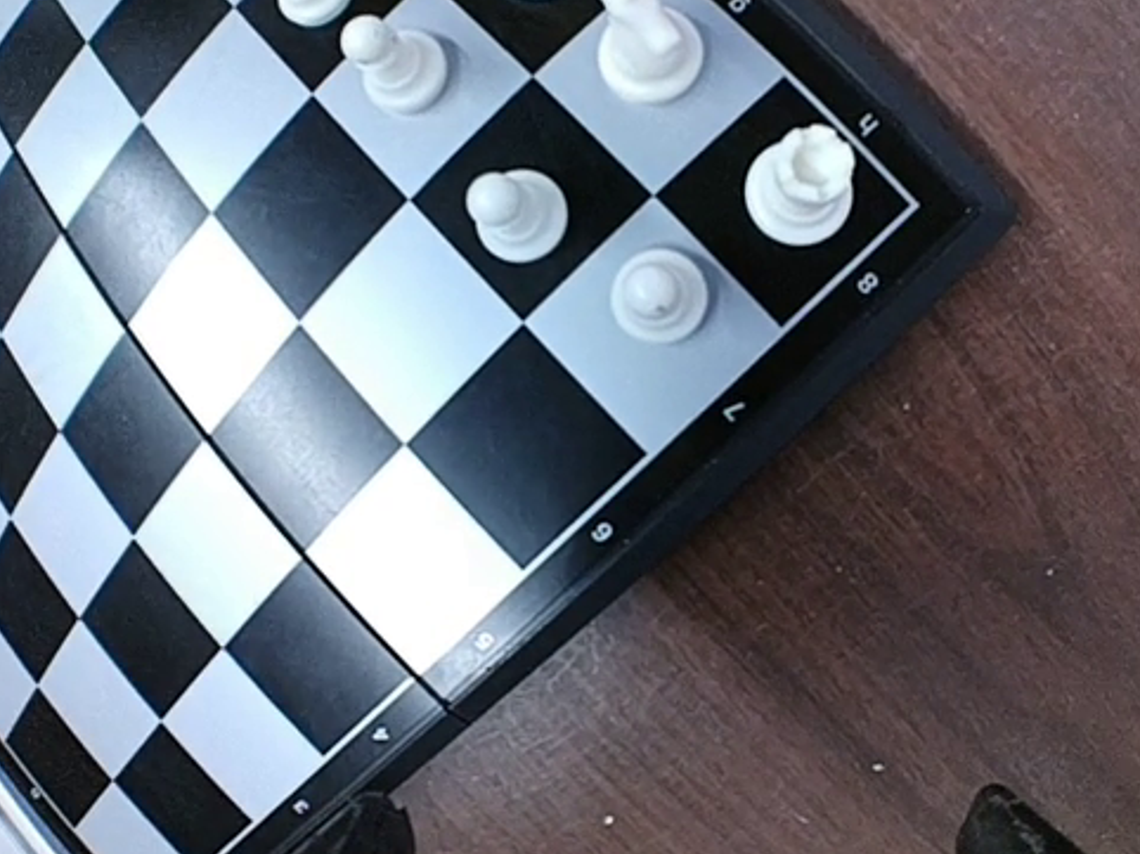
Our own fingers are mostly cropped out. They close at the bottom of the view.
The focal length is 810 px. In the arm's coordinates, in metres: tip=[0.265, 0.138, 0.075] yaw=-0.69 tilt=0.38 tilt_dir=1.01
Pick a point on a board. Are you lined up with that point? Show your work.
Board: pixel (275, 469)
Going straight down, the gripper lands at: (698, 666)
Error right in the picture ~ -0.080 m
Error up in the picture ~ 0.043 m
Picture right, in the arm's axes = (cos(yaw), sin(yaw)) = (cos(-0.69), sin(-0.69)) = (0.771, -0.637)
Picture up, in the arm's axes = (-sin(yaw), cos(yaw)) = (0.637, 0.771)
Move = error right * picture right + error up * picture up = -0.080 * (0.771, -0.637) + 0.043 * (0.637, 0.771) = (-0.034, 0.084) m
New position = tip + move = (0.265, 0.138) + (-0.034, 0.084) = (0.231, 0.222) m
Distance to move = sqrt((-0.034)**2 + 0.084**2) = 0.091 m
Lined up (within 0.02 m)? 0.091 >= 0.02, so no
